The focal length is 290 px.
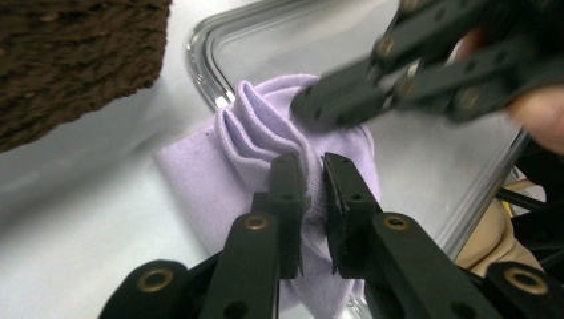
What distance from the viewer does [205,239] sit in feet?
0.374

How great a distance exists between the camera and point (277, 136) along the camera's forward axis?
10.3cm

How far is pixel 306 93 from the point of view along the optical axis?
0.362ft

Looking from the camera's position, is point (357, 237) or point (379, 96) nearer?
point (357, 237)

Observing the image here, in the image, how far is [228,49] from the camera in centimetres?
16.0

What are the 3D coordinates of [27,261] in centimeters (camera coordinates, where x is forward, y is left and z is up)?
(10.2, 9.1, -3.6)

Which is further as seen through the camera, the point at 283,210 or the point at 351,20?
the point at 351,20

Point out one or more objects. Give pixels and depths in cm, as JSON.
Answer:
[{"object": "lilac cloth", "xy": [266, 142], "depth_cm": 10.4}]

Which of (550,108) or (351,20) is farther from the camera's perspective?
(351,20)

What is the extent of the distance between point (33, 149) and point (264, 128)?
9.0cm

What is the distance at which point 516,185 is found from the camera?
1.275 meters

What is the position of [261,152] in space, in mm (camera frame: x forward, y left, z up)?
(104, 8, 3)

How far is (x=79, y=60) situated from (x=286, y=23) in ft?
0.418

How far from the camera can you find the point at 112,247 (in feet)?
0.373

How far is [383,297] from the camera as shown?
0.062 meters

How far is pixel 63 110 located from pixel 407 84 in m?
0.131

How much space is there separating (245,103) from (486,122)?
24.0cm

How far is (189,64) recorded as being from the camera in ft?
0.480
